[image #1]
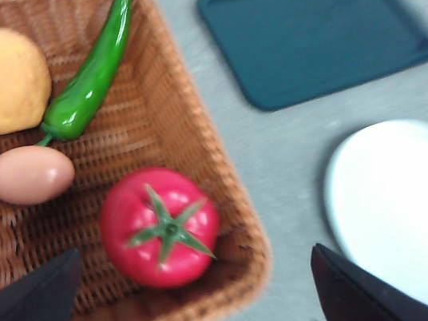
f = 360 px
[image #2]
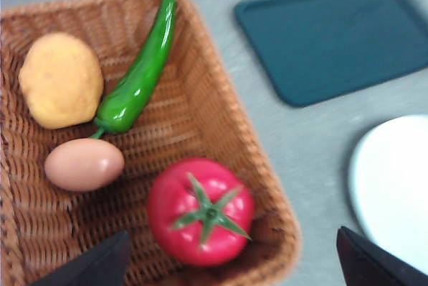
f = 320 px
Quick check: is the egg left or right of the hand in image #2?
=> left
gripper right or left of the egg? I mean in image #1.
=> right
